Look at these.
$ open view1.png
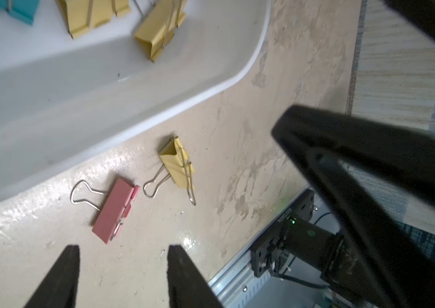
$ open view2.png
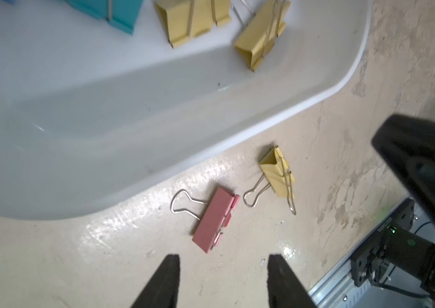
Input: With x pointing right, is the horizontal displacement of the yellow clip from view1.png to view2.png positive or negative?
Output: Positive
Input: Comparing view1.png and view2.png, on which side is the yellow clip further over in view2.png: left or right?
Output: Right
